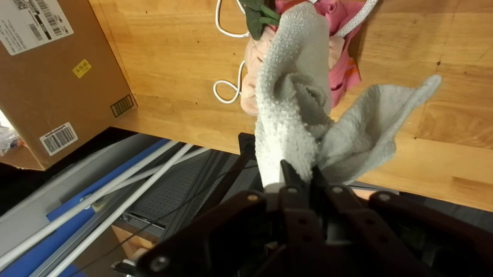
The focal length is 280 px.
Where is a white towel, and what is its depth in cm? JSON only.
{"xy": [285, 123], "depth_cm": 16.3}
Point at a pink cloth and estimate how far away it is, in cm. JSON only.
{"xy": [341, 82], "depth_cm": 46.8}
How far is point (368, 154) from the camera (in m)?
0.166
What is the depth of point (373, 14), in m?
0.469
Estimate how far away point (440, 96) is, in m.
0.498
